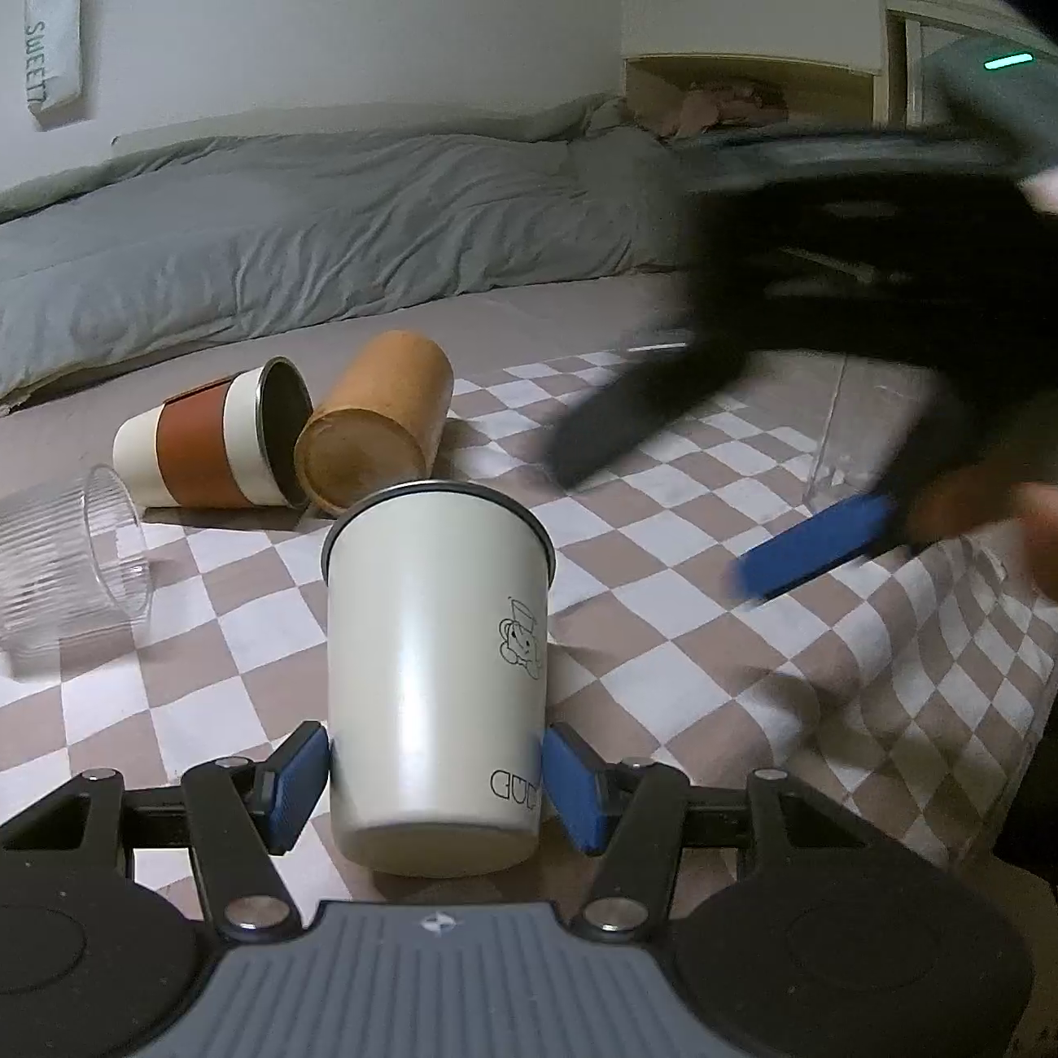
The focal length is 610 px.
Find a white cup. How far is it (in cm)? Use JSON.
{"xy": [435, 570], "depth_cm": 15.8}
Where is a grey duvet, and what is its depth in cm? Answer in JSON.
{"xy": [182, 247], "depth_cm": 76.1}
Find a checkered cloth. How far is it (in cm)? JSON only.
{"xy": [896, 688], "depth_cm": 23.3}
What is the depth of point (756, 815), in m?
0.080
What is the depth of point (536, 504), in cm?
32.1
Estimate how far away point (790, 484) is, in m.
0.341
